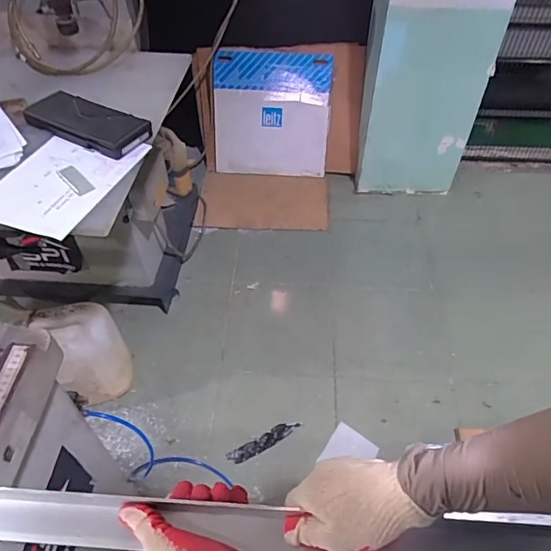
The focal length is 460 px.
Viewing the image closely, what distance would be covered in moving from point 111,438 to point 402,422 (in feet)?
3.138

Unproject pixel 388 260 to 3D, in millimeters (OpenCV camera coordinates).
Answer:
(500, -67, 2055)

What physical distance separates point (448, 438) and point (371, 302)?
23.37 inches

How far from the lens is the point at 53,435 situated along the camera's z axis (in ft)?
2.551

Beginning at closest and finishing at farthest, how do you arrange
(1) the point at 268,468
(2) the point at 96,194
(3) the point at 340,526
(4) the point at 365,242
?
(3) the point at 340,526 < (2) the point at 96,194 < (1) the point at 268,468 < (4) the point at 365,242

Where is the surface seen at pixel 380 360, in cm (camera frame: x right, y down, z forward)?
(38.6, 31.2, 170.8)

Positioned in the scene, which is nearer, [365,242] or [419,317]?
[419,317]

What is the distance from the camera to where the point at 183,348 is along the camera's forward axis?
5.710 ft

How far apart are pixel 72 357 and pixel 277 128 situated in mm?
1573

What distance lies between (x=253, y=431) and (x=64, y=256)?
0.942m

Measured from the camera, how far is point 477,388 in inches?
66.14

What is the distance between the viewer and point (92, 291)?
1.914 meters

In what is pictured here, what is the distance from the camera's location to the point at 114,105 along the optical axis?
1143 mm

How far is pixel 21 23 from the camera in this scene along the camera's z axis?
4.147 ft

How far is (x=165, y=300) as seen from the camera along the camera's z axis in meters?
1.852

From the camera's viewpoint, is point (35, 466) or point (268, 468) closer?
point (35, 466)

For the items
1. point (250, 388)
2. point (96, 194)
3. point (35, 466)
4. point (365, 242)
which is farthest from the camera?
point (365, 242)

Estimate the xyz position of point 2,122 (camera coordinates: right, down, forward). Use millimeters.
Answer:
(-596, -334, 1007)

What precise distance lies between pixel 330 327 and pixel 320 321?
50mm

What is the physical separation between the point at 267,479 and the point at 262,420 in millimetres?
198

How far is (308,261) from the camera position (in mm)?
2076

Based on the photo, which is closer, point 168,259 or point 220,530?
point 220,530

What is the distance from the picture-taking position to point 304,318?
6.081 feet
